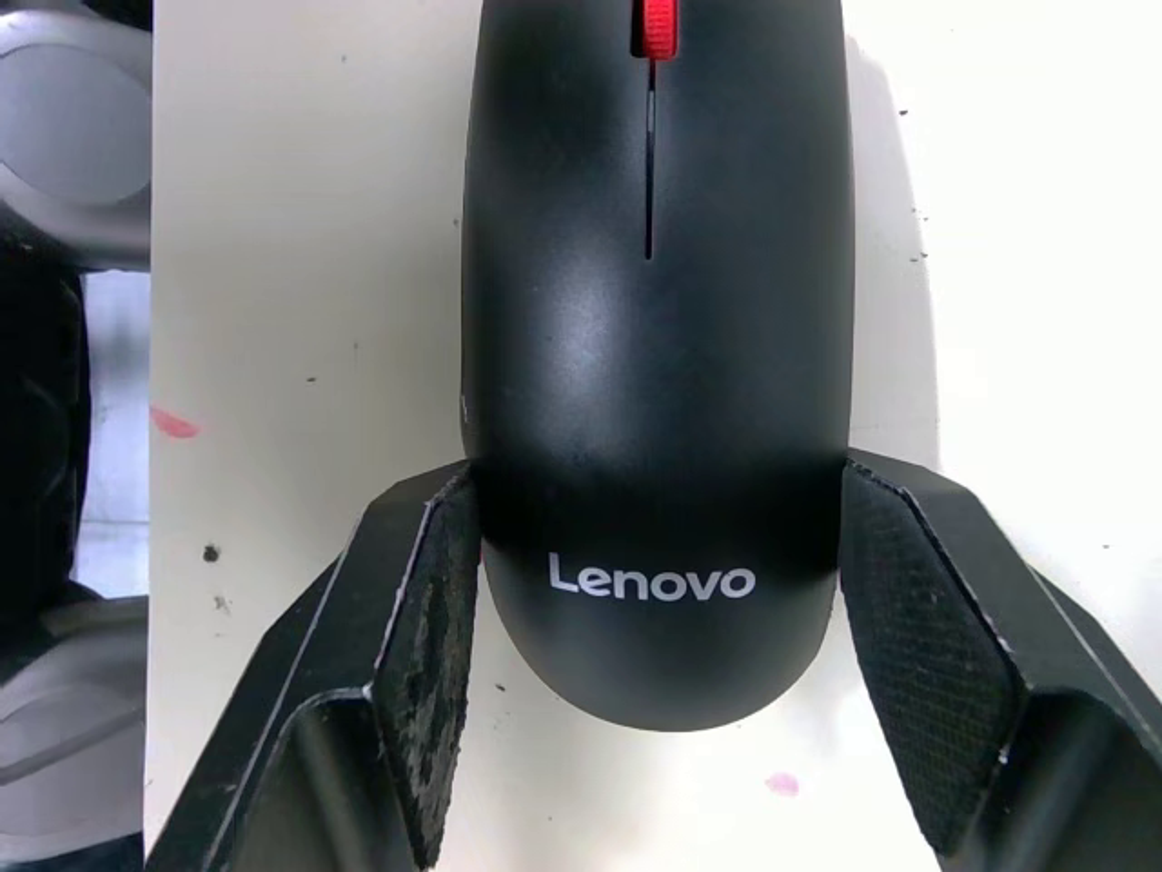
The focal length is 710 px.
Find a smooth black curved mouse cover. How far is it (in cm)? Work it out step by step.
Position in the image: (659, 208)
Opposite edges: (658, 62), (658, 727)
Size in pixels = 727 - 62 = 665 px
True size ≈ 8.5 cm
Distance = focal length × true size / size in pixels = 710 × 8.5 / 665 = 9.1 cm
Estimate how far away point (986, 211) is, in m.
0.119
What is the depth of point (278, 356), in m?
0.137
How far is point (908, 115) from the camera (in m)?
0.120
